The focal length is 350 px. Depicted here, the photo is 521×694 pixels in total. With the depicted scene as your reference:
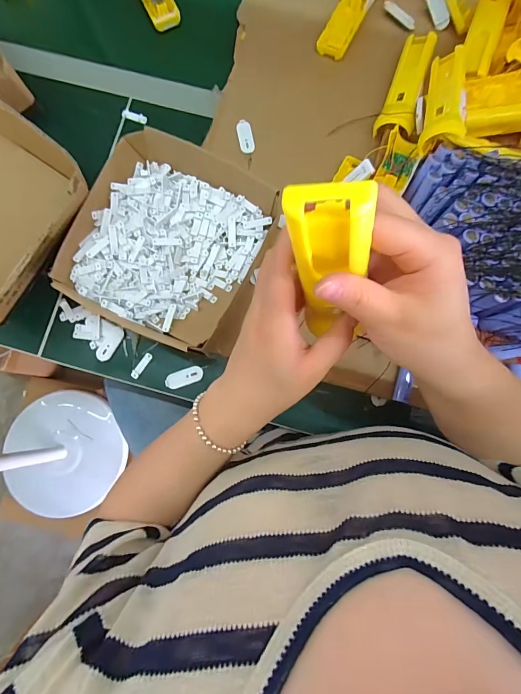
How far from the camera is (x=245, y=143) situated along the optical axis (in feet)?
1.634

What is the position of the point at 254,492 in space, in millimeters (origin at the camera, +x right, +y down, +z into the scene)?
(-4, 108, 261)

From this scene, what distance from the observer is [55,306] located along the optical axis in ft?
1.566

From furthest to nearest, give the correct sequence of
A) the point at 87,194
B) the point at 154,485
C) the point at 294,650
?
1. the point at 87,194
2. the point at 154,485
3. the point at 294,650

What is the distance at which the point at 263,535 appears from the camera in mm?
230

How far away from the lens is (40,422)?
110.3 centimetres

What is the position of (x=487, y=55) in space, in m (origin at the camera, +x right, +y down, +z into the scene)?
(0.293, -0.376, 0.455)

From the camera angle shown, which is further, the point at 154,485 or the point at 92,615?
the point at 154,485

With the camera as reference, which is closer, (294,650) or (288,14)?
(294,650)

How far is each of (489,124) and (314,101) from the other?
237 millimetres

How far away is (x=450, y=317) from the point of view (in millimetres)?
200

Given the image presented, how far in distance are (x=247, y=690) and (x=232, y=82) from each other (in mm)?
651

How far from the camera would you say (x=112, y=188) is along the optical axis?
1.491 ft

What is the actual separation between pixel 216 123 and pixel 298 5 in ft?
0.762

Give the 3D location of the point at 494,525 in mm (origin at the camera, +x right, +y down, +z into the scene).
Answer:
(132, 101, 200)

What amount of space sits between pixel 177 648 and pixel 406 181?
19.38 inches

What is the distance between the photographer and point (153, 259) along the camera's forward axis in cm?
46.0

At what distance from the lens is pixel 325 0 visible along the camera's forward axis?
1.742ft

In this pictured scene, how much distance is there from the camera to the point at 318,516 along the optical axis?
9.21 inches

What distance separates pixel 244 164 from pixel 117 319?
0.274 m

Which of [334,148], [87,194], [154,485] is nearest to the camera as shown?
[154,485]

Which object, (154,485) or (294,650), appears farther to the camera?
(154,485)

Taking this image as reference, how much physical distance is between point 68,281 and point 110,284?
0.049 m
